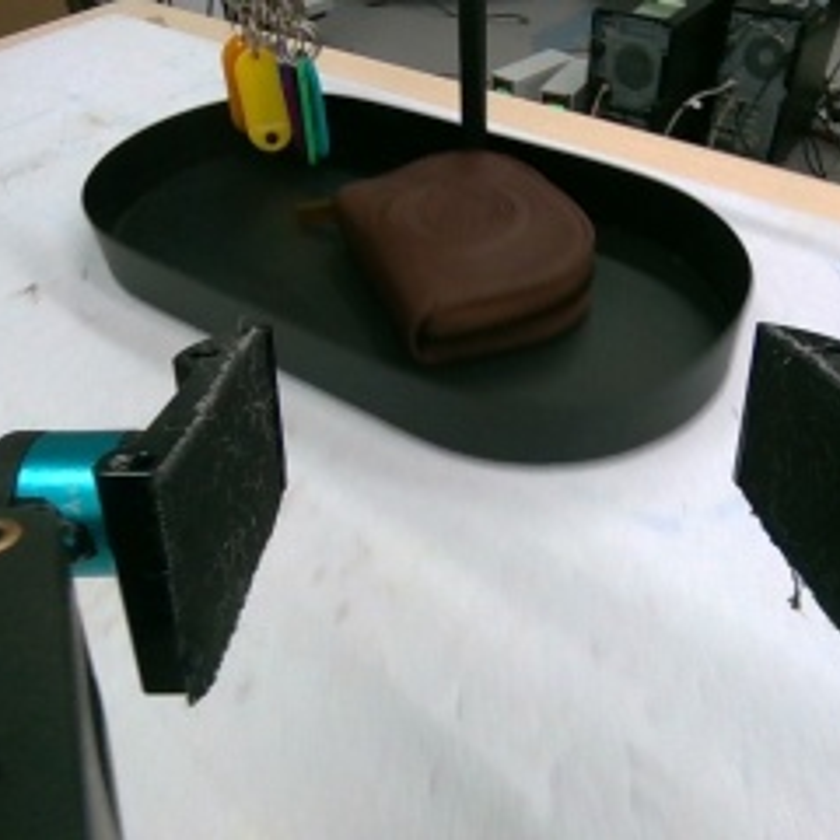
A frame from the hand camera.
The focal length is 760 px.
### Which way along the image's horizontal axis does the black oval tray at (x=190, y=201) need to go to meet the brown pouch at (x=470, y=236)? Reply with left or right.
right

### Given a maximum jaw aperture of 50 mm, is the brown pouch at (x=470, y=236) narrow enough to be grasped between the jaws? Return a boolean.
false

